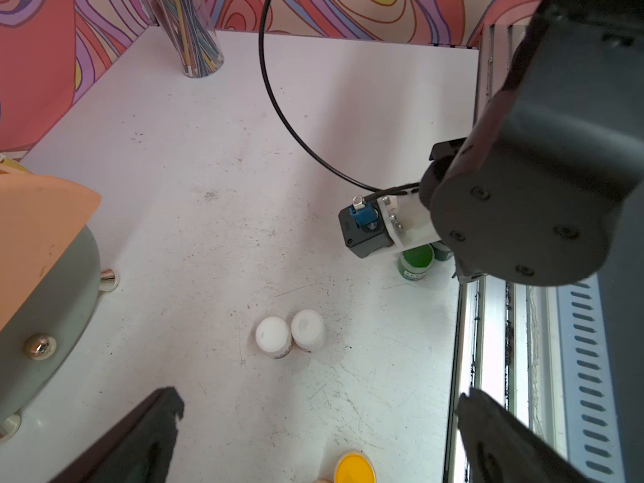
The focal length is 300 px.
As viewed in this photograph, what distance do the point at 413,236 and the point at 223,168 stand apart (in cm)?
32.6

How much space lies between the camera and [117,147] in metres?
0.49

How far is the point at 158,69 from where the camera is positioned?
588 mm

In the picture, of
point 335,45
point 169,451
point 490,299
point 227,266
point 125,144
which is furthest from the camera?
point 335,45

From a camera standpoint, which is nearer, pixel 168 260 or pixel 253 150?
pixel 168 260

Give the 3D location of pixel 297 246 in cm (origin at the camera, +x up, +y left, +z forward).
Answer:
(-0.6, 3.0, 37.5)

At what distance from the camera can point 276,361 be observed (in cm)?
31.5

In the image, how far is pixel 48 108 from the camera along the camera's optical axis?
0.54 meters

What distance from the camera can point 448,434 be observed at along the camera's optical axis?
0.900 ft

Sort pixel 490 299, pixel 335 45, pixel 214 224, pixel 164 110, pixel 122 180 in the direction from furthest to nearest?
pixel 335 45, pixel 164 110, pixel 122 180, pixel 214 224, pixel 490 299

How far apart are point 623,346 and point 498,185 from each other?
31.1 centimetres

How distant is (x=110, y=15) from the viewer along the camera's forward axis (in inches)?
24.41

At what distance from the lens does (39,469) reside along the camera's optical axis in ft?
0.94

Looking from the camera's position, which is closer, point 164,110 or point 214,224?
point 214,224

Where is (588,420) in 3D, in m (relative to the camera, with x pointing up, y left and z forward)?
(-0.142, -0.226, 0.264)

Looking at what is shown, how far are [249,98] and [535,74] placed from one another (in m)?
0.50

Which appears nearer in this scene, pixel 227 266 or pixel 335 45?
pixel 227 266

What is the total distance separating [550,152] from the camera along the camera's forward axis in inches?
3.53

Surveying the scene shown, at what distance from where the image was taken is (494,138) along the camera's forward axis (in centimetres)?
9.6

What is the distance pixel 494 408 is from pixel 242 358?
27.9 cm

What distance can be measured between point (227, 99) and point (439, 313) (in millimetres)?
468

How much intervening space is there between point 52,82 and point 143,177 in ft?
0.99

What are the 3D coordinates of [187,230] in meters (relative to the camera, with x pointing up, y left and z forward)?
(0.014, 0.180, 0.401)
